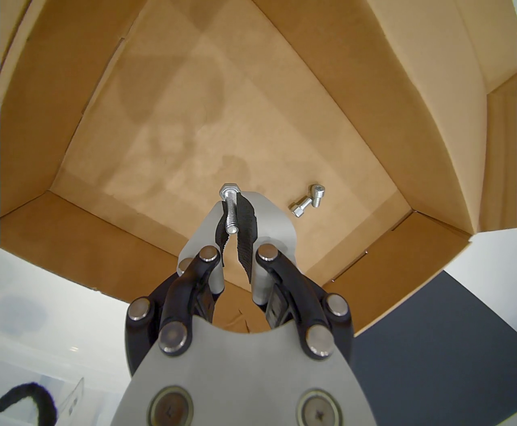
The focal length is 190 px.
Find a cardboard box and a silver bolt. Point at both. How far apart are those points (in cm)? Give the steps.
Cardboard box: at (133, 107), depth ≈ 13.6 cm
Silver bolt: at (316, 190), depth ≈ 17.9 cm
Offset in the image plane ≈ 15.6 cm
Depth offset = 17.9 - 13.6 = 4.3 cm
Distance = √(offset in the image plane² + depth offset²) = √(15.6² + 4.3²) = 16.2 cm
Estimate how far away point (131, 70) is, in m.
0.13
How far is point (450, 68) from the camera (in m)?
0.12
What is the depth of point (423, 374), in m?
0.44
